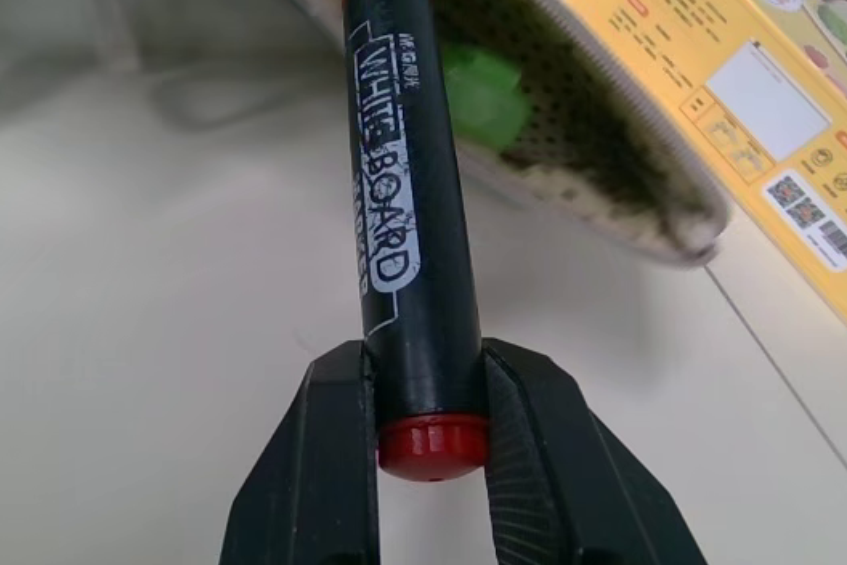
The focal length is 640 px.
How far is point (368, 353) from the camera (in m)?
0.096
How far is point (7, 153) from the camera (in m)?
0.172
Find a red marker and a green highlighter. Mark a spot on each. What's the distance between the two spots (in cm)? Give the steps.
Red marker: at (395, 180), depth ≈ 10.2 cm
Green highlighter: at (480, 89), depth ≈ 17.0 cm
Gap across the image ≈ 4.8 cm
Depth gap = 17.0 − 10.2 = 6.8 cm
Distance = √(gap across the image² + depth gap²) = √(4.8² + 6.8²) = 8.3 cm
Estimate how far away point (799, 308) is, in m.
0.276
